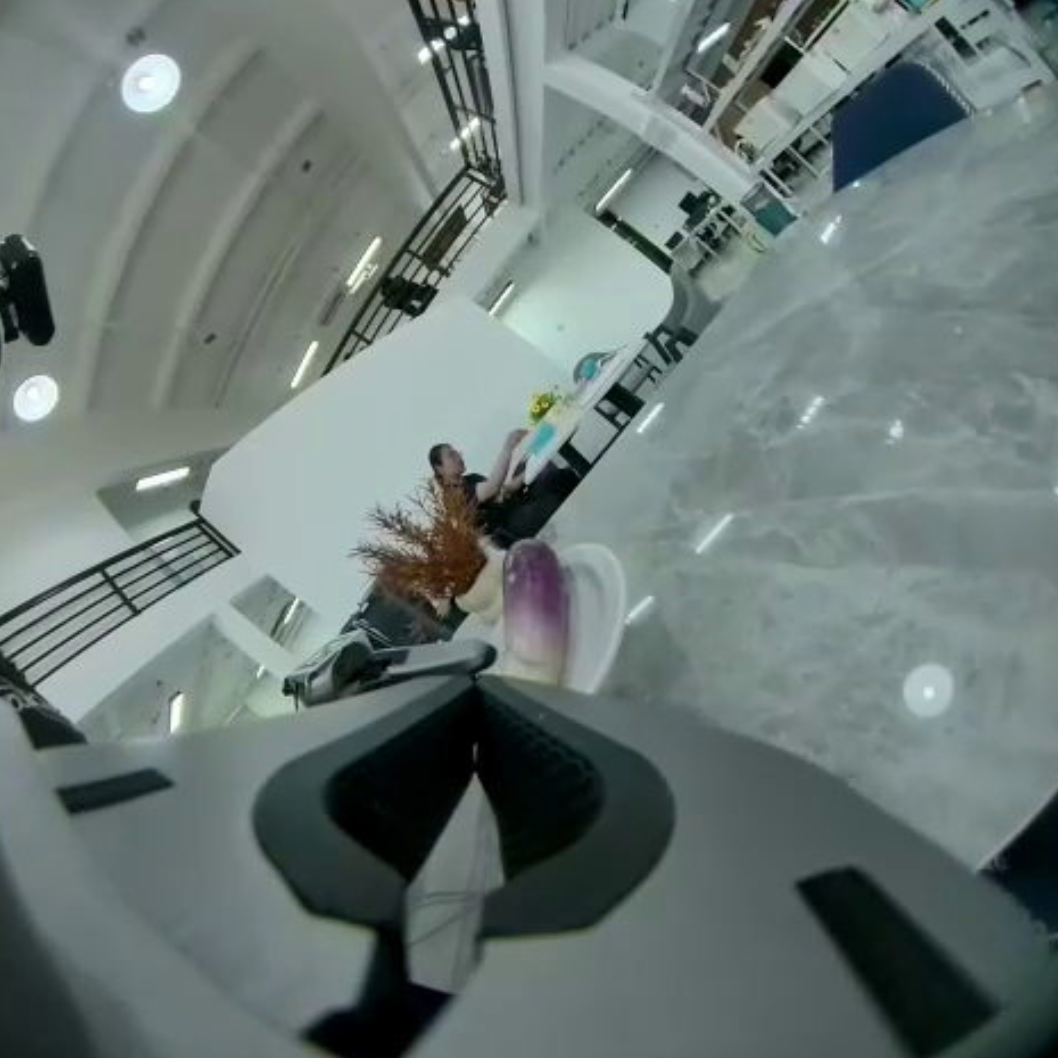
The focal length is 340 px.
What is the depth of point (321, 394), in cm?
320.1
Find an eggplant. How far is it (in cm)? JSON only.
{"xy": [538, 597], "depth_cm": 21.7}
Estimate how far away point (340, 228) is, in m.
5.225
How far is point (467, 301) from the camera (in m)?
2.782
